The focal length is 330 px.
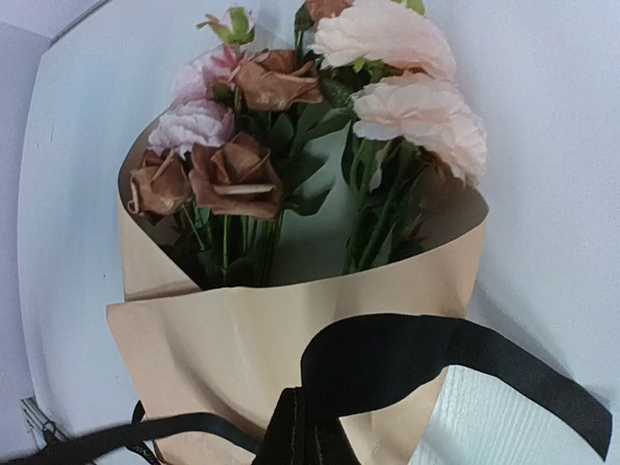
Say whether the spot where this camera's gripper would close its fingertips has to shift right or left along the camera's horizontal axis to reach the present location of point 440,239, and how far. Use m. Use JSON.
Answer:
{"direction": "right", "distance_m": 0.060}

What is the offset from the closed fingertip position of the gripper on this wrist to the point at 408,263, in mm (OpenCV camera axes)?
(42, -39, 41)

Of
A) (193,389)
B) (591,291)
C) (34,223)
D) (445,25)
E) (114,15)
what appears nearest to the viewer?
(591,291)

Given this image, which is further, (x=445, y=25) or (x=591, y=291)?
(x=445, y=25)

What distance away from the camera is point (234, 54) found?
0.19 metres

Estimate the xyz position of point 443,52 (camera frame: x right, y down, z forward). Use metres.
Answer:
(0.070, -0.090, 0.140)

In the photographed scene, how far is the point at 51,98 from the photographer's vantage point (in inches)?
15.81

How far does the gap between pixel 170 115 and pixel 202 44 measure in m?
0.12

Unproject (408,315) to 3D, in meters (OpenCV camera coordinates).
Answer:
(0.047, 0.037, 0.142)

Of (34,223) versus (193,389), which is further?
(34,223)

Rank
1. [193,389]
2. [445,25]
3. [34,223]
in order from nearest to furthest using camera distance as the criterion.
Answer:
1. [445,25]
2. [193,389]
3. [34,223]

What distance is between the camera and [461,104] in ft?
0.44

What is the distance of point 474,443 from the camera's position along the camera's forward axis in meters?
0.17

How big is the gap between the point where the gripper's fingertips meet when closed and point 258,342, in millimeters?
88

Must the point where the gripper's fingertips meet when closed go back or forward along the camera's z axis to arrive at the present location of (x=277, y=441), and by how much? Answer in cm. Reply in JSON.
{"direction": "back", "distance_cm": 2.9}

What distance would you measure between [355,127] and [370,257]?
0.223 ft

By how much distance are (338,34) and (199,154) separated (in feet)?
0.31

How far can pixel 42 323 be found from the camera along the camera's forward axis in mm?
415

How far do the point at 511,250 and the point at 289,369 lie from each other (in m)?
0.14

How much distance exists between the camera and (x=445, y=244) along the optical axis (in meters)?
0.13

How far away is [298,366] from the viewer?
0.17m

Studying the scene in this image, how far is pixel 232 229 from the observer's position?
0.655 feet

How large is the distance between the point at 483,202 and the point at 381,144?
61mm

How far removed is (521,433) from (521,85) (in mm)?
220

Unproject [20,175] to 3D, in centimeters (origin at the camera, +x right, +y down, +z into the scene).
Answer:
(-51.7, -10.5, 45.5)

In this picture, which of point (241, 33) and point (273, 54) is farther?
point (241, 33)

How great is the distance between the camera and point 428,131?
0.14 m
